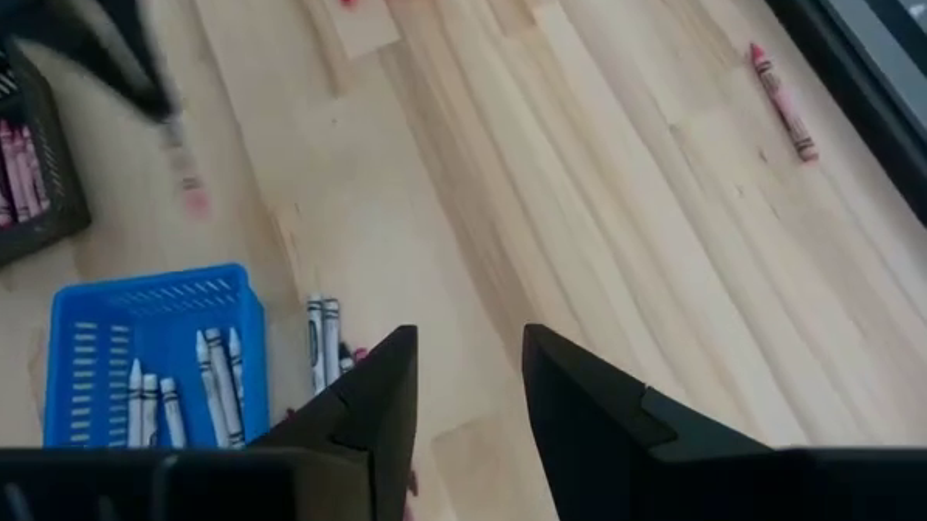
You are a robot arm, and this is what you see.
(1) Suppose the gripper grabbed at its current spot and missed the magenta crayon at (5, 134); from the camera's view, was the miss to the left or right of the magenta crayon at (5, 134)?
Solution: Right
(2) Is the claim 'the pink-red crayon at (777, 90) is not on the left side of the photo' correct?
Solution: Yes
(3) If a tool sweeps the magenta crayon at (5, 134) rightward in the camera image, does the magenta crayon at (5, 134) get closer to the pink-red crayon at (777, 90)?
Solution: Yes
